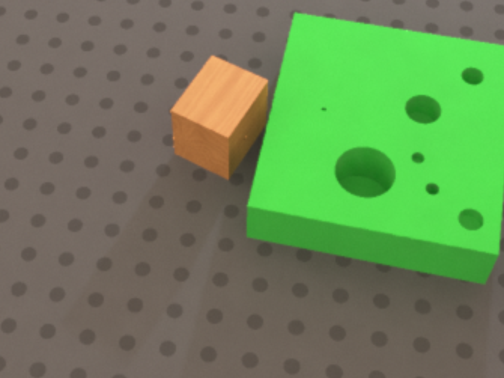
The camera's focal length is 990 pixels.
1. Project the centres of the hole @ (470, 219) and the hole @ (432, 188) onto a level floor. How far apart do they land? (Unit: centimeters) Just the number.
3.6
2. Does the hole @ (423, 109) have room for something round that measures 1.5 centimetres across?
yes
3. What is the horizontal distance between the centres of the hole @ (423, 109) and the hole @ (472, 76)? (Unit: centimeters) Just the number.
5.4
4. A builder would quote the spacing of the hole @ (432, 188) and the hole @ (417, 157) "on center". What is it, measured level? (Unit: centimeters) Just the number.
2.9
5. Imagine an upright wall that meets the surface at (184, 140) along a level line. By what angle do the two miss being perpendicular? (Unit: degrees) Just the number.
90
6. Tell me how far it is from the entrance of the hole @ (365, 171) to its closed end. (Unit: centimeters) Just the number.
4.3
